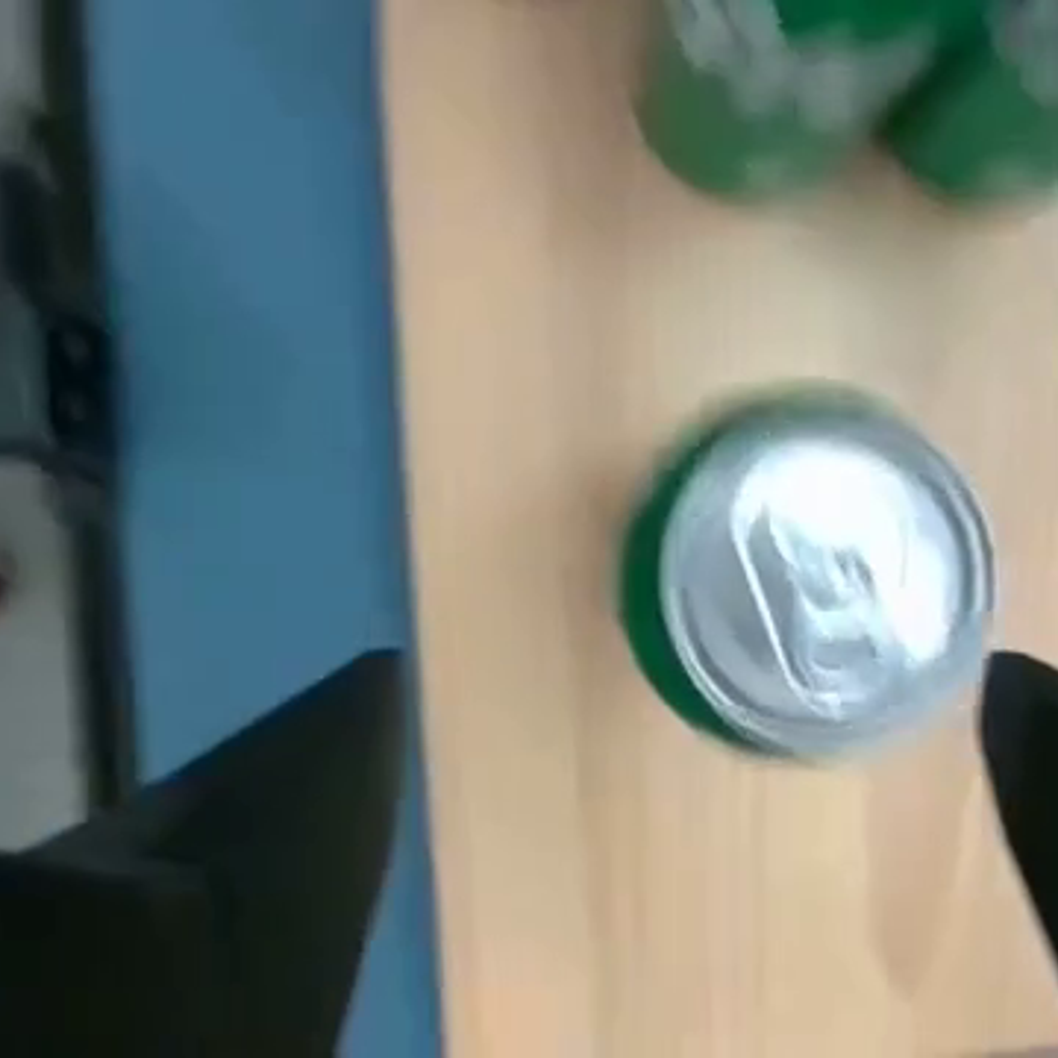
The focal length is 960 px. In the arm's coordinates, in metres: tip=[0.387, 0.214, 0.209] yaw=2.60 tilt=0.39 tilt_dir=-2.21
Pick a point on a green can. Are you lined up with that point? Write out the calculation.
Green can: at (803, 574)
Going straight down, the gripper lands at: (685, 667)
Error right in the picture ≈ 0.017 m
Error up in the picture ≈ 0.014 m
Picture right, in the arm's axes = (cos(yaw), sin(yaw)) = (cos(2.60), sin(2.60)) = (-0.857, 0.516)
Picture up, in the arm's axes = (-sin(yaw), cos(yaw)) = (-0.516, -0.857)
Move = error right * picture right + error up * picture up = 0.017 * (-0.857, 0.516) + 0.014 * (-0.516, -0.857) = (-0.022, -0.003) m
Goal = tip + move = (0.387, 0.214) + (-0.022, -0.003) = (0.365, 0.211) m
Distance to move = sqrt((-0.022)^2 + (-0.003)^2) = 0.022 m
Lined up (within 0.02 m)? 0.022 >= 0.02, so no
